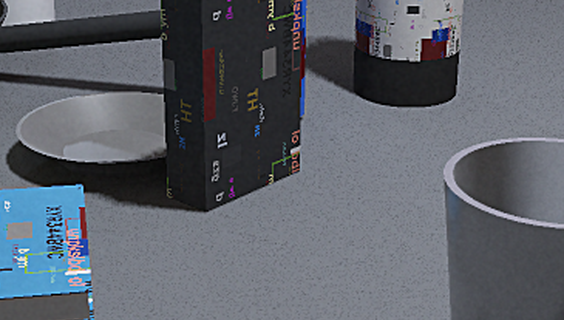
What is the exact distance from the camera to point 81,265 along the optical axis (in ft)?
2.21

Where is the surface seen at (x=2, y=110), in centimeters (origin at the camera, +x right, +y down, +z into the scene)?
(-22.0, -3.8, 95.4)

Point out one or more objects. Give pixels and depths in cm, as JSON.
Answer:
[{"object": "box", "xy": [231, 56], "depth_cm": 76.1}, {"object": "cup", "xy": [544, 294], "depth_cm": 35.8}, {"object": "plate", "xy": [101, 133], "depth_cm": 90.0}]

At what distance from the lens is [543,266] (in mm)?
353

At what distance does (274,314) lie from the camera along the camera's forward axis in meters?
0.66

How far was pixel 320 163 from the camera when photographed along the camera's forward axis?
86.2 cm

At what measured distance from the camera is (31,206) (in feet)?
2.44

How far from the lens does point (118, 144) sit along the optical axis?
88.0 cm

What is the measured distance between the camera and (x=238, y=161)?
79.4 centimetres

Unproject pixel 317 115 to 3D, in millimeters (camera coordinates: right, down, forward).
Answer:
(28, -36, 953)

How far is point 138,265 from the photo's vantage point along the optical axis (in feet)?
2.35
